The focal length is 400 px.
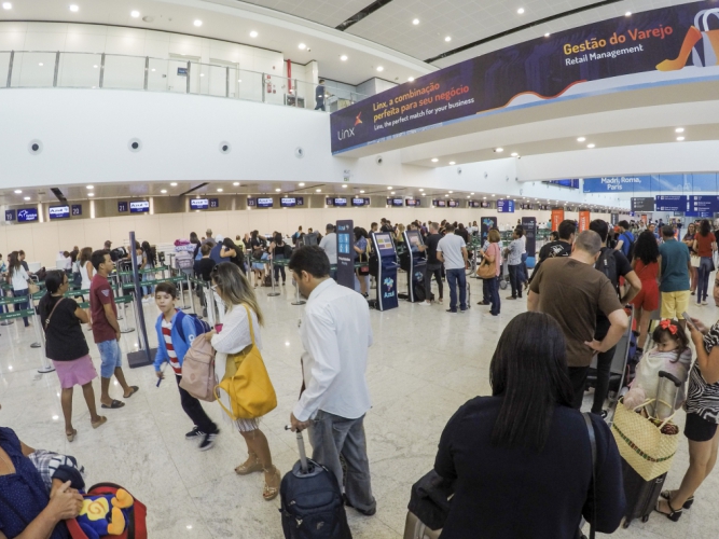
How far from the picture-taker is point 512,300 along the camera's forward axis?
958 cm

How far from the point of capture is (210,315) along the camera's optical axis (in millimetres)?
7138

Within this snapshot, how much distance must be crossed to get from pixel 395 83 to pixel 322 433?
21.8 metres

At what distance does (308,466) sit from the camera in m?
2.20

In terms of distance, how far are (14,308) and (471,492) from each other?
40.3ft

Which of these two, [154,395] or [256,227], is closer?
[154,395]

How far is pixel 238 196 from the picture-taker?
17100 mm

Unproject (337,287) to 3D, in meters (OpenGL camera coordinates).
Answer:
(-0.13, -0.11, -2.37)

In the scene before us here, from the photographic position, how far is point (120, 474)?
10.6 feet

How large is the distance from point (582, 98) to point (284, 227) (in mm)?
13751

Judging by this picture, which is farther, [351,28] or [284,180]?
[351,28]

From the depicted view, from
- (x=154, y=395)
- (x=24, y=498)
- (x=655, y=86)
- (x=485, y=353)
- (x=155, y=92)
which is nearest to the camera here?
(x=24, y=498)

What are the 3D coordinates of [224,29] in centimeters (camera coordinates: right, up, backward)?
(-499, 884, -1444)

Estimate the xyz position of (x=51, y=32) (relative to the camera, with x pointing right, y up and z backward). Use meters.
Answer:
(-10.50, 8.05, -13.04)

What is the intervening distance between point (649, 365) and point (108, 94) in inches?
480

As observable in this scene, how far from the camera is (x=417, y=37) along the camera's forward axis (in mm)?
17117

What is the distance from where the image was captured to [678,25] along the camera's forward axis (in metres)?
6.88

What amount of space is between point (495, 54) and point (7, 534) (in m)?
10.1

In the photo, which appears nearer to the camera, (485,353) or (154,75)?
(485,353)

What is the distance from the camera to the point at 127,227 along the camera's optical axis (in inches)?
604

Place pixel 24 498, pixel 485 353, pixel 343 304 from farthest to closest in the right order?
pixel 485 353, pixel 343 304, pixel 24 498

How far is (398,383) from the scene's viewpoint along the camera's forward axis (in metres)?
4.83

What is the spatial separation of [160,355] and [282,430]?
138 cm
